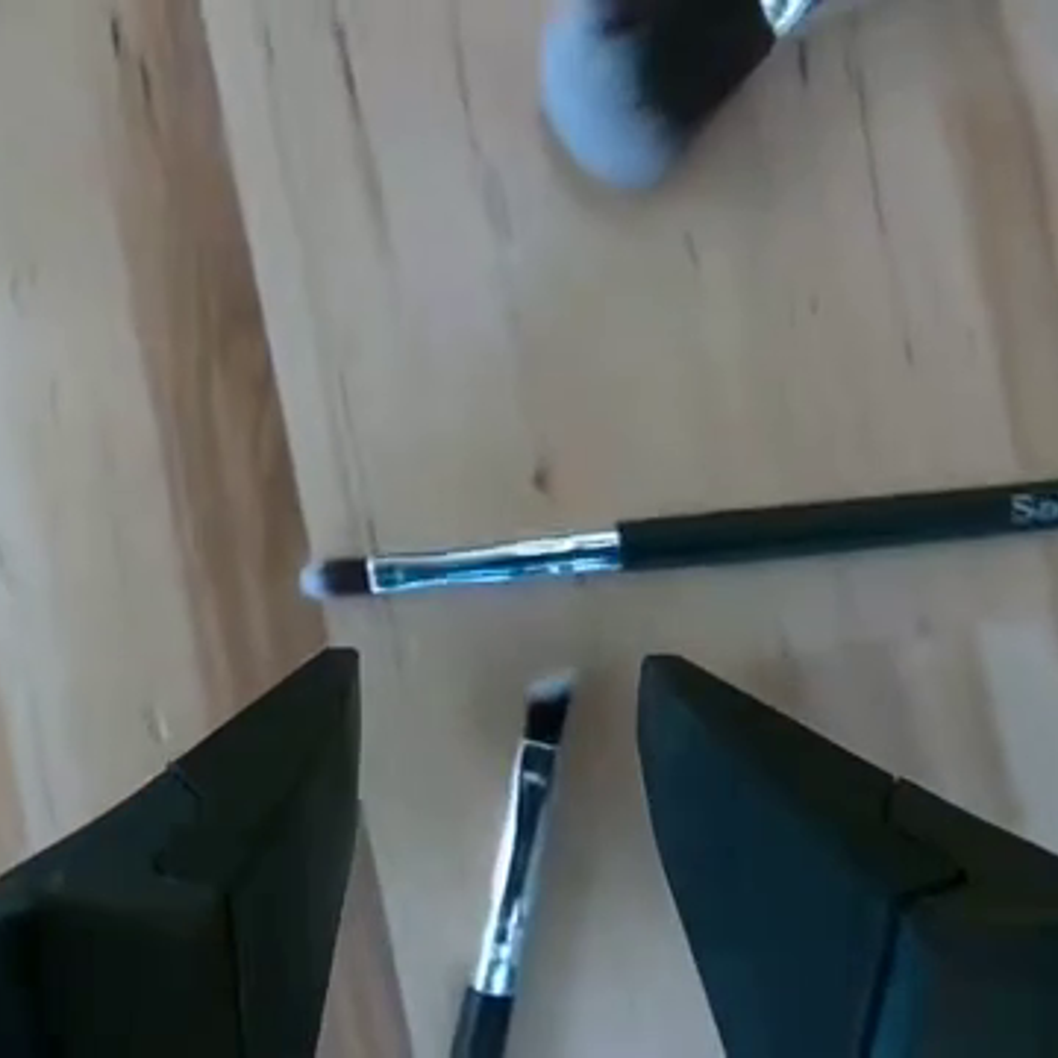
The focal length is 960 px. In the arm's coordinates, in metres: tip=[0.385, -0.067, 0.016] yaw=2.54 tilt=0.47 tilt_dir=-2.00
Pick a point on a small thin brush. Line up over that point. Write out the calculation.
Small thin brush: pixel (509, 853)
Spot straight below the gripper: (518, 701)
Gap right in the image ~ -0.002 m
Gap up in the image ~ -0.018 m
Image right, in the arm's axes = (cos(yaw), sin(yaw)) = (cos(2.54), sin(2.54)) = (-0.824, 0.566)
Image up, in the arm's axes = (-sin(yaw), cos(yaw)) = (-0.566, -0.824)
Move = gap right * image right + gap up * image up = -0.002 * (-0.824, 0.566) + (-0.018) * (-0.566, -0.824) = (0.012, 0.014) m
Goal = tip + move = (0.385, -0.067) + (0.012, 0.014) = (0.397, -0.053) m
Distance to move = sqrt(0.012**2 + 0.014**2) = 0.018 m
Lined up before the move (within 0.02 m)? 0.018 < 0.02, so yes
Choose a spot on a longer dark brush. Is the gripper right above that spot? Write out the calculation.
Longer dark brush: pixel (836, 530)
Spot straight below the gripper: (518, 701)
Gap right in the image ~ 0.037 m
Gap up in the image ~ 0.019 m
Image right, in the arm's axes = (cos(yaw), sin(yaw)) = (cos(2.54), sin(2.54)) = (-0.824, 0.566)
Image up, in the arm's axes = (-sin(yaw), cos(yaw)) = (-0.566, -0.824)
Move = gap right * image right + gap up * image up = 0.037 * (-0.824, 0.566) + 0.019 * (-0.566, -0.824) = (-0.041, 0.005) m
Goal = tip + move = (0.385, -0.067) + (-0.041, 0.005) = (0.344, -0.062) m
Distance to move = sqrt((-0.041)**2 + 0.005**2) = 0.041 m
Lined up (within 0.02 m)? 0.041 >= 0.02, so no
